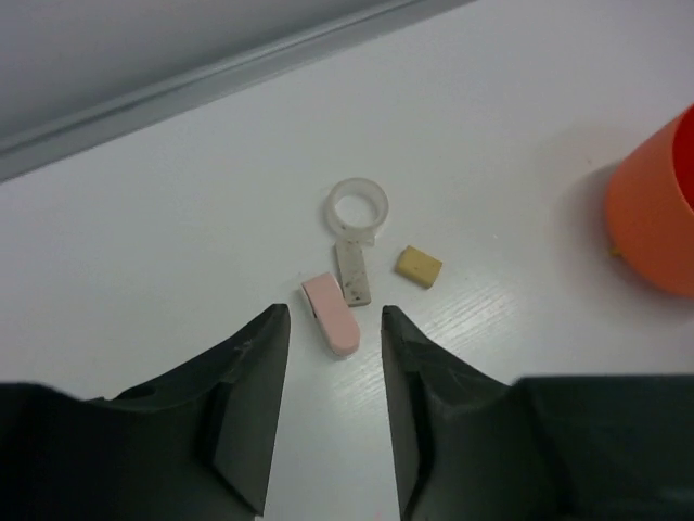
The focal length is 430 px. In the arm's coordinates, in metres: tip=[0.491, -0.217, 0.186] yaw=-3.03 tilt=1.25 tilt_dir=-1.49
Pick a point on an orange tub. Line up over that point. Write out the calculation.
Orange tub: at (648, 201)
Spot straight below the gripper: (324, 374)
Error right in the image ≈ 0.236 m
Error up in the image ≈ 0.115 m
Image right, in the arm's axes = (cos(yaw), sin(yaw)) = (cos(-3.03), sin(-3.03)) = (-0.994, -0.111)
Image up, in the arm's axes = (-sin(yaw), cos(yaw)) = (0.111, -0.994)
Move = error right * image right + error up * image up = 0.236 * (-0.994, -0.111) + 0.115 * (0.111, -0.994) = (-0.222, -0.141) m
Goal = tip + move = (0.491, -0.217) + (-0.222, -0.141) = (0.269, -0.358) m
Length of the move = sqrt((-0.222)^2 + (-0.141)^2) = 0.263 m
Lined up before the move (within 0.02 m)? 0.263 >= 0.02, so no
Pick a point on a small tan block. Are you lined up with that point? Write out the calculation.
Small tan block: at (418, 266)
Spot straight below the gripper: (324, 374)
Error right in the image ≈ 0.073 m
Error up in the image ≈ 0.082 m
Image right, in the arm's axes = (cos(yaw), sin(yaw)) = (cos(-3.03), sin(-3.03)) = (-0.994, -0.111)
Image up, in the arm's axes = (-sin(yaw), cos(yaw)) = (0.111, -0.994)
Move = error right * image right + error up * image up = 0.073 * (-0.994, -0.111) + 0.082 * (0.111, -0.994) = (-0.063, -0.090) m
Goal = tip + move = (0.491, -0.217) + (-0.063, -0.090) = (0.428, -0.307) m
Length of the move = sqrt((-0.063)^2 + (-0.090)^2) = 0.110 m
Lined up (within 0.02 m)? 0.110 >= 0.02, so no
